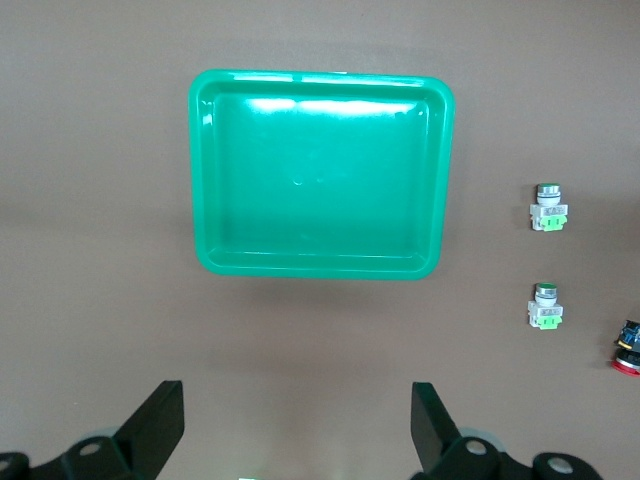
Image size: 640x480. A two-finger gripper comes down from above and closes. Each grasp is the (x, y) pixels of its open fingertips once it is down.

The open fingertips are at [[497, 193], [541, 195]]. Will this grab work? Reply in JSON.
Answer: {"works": false, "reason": "finger_hits_object"}

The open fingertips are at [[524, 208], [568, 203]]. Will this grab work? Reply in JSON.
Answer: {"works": true}

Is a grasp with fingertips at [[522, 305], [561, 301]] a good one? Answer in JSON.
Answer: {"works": true}

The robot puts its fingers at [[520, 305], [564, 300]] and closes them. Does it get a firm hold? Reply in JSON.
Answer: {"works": true}

